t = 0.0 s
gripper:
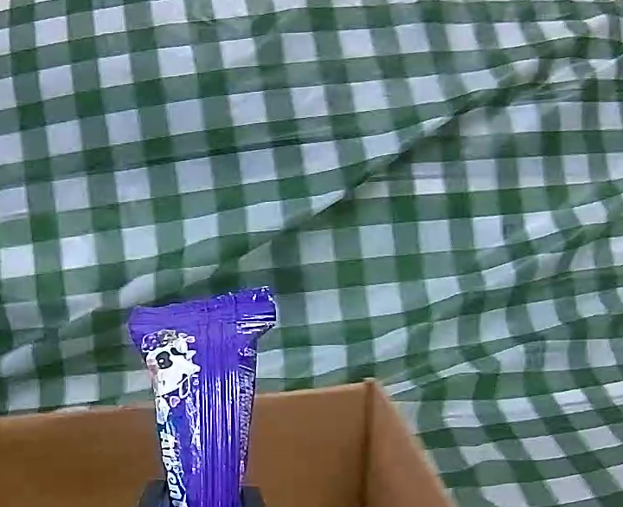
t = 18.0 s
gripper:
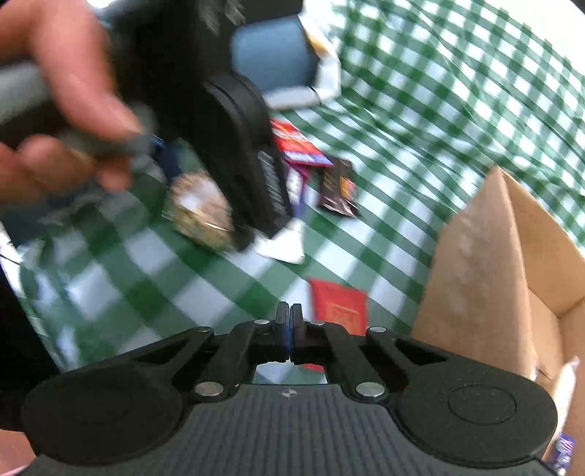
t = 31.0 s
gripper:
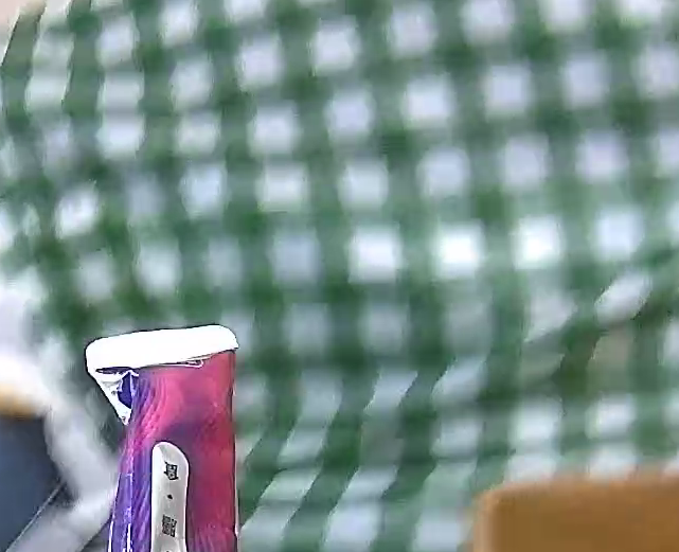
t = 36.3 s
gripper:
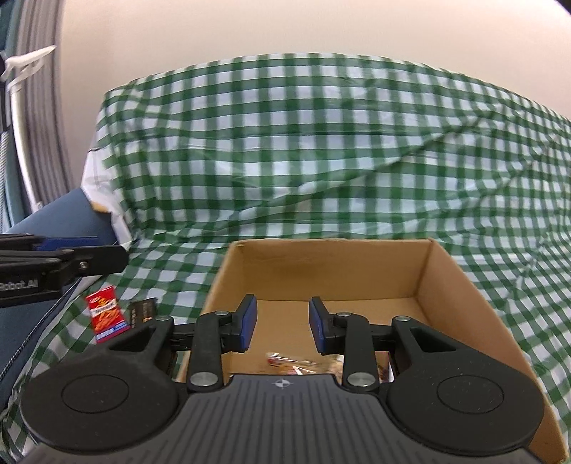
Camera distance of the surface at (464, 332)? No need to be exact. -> 24 centimeters.
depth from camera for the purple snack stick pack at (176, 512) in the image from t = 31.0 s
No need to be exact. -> 11 centimeters.
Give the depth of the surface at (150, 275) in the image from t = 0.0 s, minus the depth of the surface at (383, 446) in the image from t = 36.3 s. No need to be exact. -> 55 centimeters.
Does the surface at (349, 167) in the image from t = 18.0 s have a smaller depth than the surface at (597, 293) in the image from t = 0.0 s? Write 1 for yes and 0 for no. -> 1
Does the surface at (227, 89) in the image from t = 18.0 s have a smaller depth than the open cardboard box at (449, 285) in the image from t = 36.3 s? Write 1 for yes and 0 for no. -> 1
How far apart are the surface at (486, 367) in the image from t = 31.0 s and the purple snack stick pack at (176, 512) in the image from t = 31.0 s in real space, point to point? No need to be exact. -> 48 centimeters.
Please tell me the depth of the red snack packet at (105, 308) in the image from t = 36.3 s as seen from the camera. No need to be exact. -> 38 centimeters.
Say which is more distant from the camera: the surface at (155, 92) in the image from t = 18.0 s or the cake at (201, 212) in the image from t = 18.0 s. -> The cake at (201, 212) in the image from t = 18.0 s.
